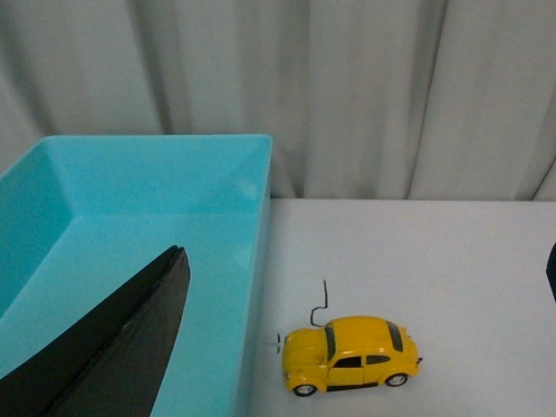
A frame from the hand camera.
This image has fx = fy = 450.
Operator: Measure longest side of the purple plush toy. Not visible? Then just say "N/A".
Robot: N/A
